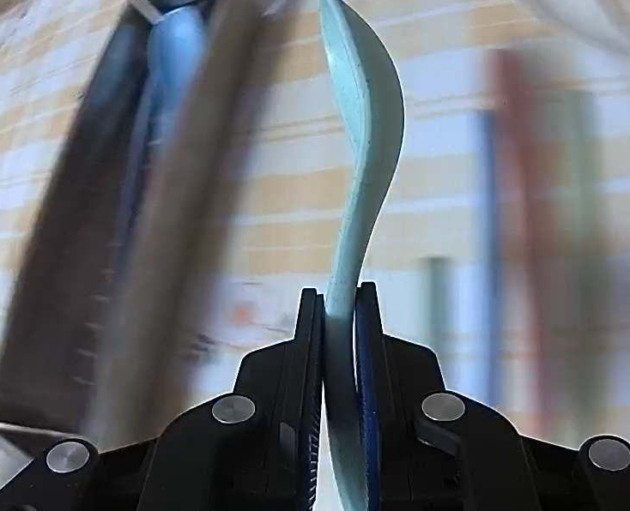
Operator: Distance between the spot at (4, 91) and the spot at (470, 423) please
[A] 33.3 in
[B] 20.5 in
Robot: [B] 20.5 in
Operator: Give the 3D distance separating the spot at (239, 135) and the spot at (107, 97).
[A] 3.7 in
[B] 5.5 in
Robot: [A] 3.7 in
Operator: What's the range from the camera to the spot at (68, 256)?
[A] 5.0 in
[B] 7.5 in
[C] 16.4 in
[D] 11.1 in
Robot: [D] 11.1 in
Operator: Which has the lower depth value, the spot at (470, 423) or the spot at (594, 378)?
[A] the spot at (594, 378)
[B] the spot at (470, 423)
Robot: [B] the spot at (470, 423)
Operator: Any idea how far the spot at (594, 378) is from the spot at (575, 61)?
[A] 11.2 in
[B] 5.2 in
Robot: [B] 5.2 in
Operator: The spot at (239, 135) is how far from the camera?
[A] 10.6 in
[B] 1.4 in
[C] 2.8 in
[D] 5.4 in
Robot: [A] 10.6 in
